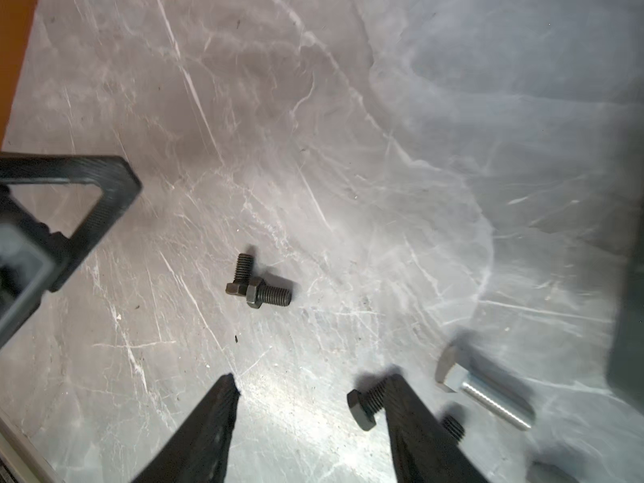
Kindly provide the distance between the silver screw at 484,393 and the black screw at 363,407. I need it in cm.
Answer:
7.2
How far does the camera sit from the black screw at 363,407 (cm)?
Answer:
18.3
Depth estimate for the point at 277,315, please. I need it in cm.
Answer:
23.1
